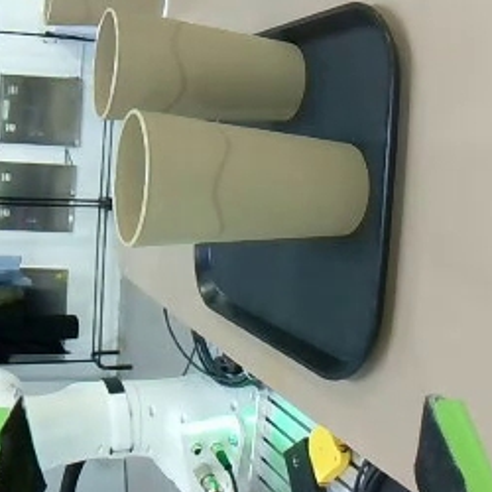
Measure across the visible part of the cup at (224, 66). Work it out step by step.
Real size ≈ 16.6 cm
Edge pixels: (96, 62), (304, 69)
Size in pixels = √((304 - 96)² + (69 - 62)²) = 208 px
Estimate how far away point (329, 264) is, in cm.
52.0
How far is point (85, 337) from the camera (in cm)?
423.1
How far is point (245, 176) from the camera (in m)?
0.43
